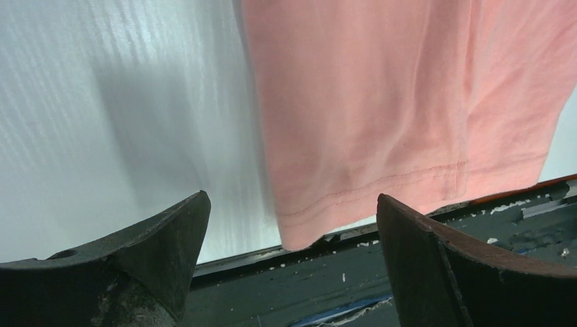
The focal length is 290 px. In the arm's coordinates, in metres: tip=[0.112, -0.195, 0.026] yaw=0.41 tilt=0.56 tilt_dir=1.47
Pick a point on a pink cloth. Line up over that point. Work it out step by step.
Pink cloth: at (415, 88)
Where the gripper would land: (284, 189)
Error right in the picture ≈ 0.080 m
Error up in the picture ≈ 0.049 m
Picture right, in the arm's axes = (cos(yaw), sin(yaw)) = (cos(0.41), sin(0.41)) = (0.917, 0.399)
Picture up, in the arm's axes = (-sin(yaw), cos(yaw)) = (-0.399, 0.917)
Move = error right · picture right + error up · picture up = 0.080 · (0.917, 0.399) + 0.049 · (-0.399, 0.917) = (0.054, 0.077) m
Target = tip + move = (0.112, -0.195) + (0.054, 0.077) = (0.166, -0.118) m
Length of the move = √(0.054² + 0.077²) = 0.094 m
Lined up before the move (within 0.02 m)? 0.094 ≥ 0.02, so no
